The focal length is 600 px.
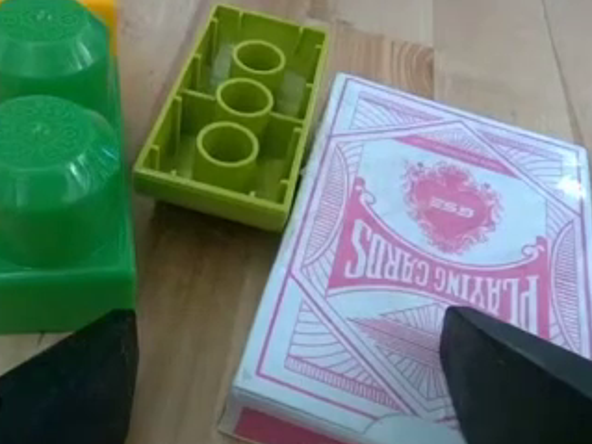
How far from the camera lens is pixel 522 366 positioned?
85 mm

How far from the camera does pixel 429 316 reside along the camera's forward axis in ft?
0.364

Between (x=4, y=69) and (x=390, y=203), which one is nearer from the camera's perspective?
(x=4, y=69)

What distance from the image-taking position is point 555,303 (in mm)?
119

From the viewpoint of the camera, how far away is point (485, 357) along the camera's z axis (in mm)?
94

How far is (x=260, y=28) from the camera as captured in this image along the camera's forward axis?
0.148 m

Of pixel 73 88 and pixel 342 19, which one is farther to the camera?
pixel 342 19

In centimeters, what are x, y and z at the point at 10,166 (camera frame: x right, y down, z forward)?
(-4.5, -0.9, 9.1)

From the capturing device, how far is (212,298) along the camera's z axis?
122 mm

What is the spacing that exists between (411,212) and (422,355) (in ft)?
0.105

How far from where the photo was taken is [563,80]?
0.192 m

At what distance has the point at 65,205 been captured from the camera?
95 millimetres

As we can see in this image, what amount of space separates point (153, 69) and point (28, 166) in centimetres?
7.5

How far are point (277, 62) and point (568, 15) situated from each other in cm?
12.8

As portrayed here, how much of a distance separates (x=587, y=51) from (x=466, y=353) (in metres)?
0.146

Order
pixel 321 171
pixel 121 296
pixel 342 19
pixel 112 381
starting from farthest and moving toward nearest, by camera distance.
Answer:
pixel 342 19
pixel 321 171
pixel 121 296
pixel 112 381

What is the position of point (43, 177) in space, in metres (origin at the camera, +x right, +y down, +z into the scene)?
(-0.040, -0.007, 0.092)
